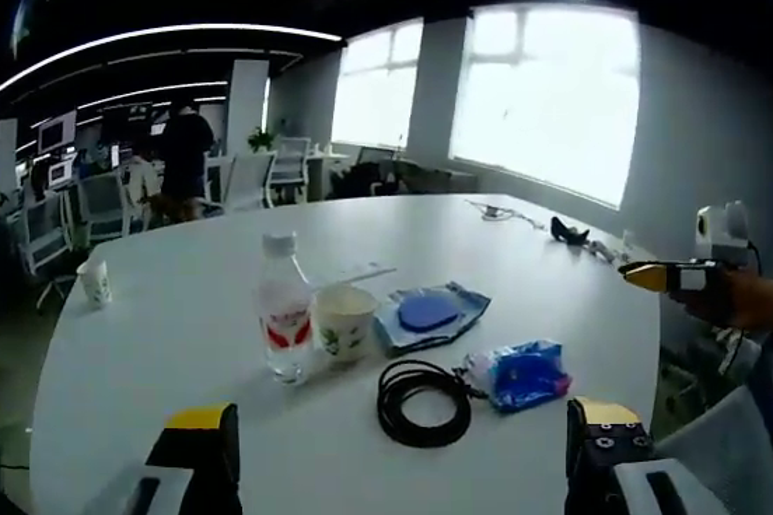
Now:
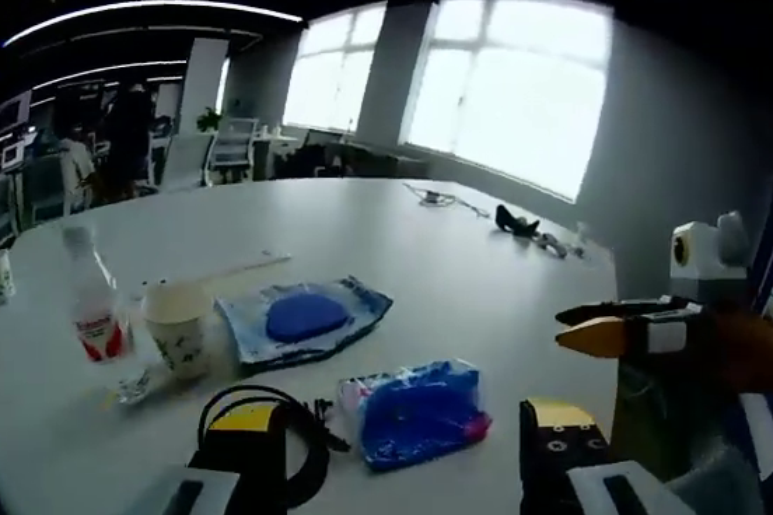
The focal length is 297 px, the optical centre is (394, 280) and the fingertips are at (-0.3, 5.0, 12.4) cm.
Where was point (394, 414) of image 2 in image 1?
[509, 374]
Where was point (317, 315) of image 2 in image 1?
[438, 311]
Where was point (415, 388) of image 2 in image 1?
[521, 357]
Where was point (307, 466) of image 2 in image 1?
[457, 414]
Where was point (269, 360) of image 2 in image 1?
[413, 344]
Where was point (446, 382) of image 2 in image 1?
[540, 353]
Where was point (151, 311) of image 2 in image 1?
[327, 305]
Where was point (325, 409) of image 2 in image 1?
[463, 373]
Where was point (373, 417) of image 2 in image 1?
[499, 375]
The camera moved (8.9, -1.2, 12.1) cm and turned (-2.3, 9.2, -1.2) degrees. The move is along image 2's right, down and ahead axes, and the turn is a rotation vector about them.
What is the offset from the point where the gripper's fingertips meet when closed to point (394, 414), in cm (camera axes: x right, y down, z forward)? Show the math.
Match in image 1: (509, 374)
Lens distortion: too large to triangulate
Depth ≈ 25.3 cm
Right of the camera ≈ 0.0 cm
Down from the camera ≈ 12.3 cm
From the fingertips = (right, down, depth) - fingertips = (0.0, 12.3, 25.3) - (-0.3, 5.0, 12.4) = (0.3, 7.3, 12.9) cm
Would closing now pinch that exact spot? no
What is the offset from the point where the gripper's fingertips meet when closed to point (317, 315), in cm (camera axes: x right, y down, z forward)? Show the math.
Match in image 1: (438, 311)
Lens distortion: small
Corrected for the turn = (438, 311) rotated by (2.3, -9.2, 1.2) degrees = (389, 299)
Shift in x = 389 - 317 = 72 px
Pixels from centre = 389 - 394 = -5 px
Depth = (focal length × move right - pixels from centre × move ahead) / shift = (297 × 8.9 - (-5) × 12.1) / 72 = (2643.3 - (-60.5)) / 72 = 2703.8 / 72 = 37.6 cm
Right of the camera ≈ -10.0 cm
Down from the camera ≈ 4.6 cm
From the fingertips = (right, down, depth) - fingertips = (-10.0, 4.6, 37.6) - (-0.3, 5.0, 12.4) = (-9.7, -0.4, 25.2) cm
Would closing now pinch that exact spot? no
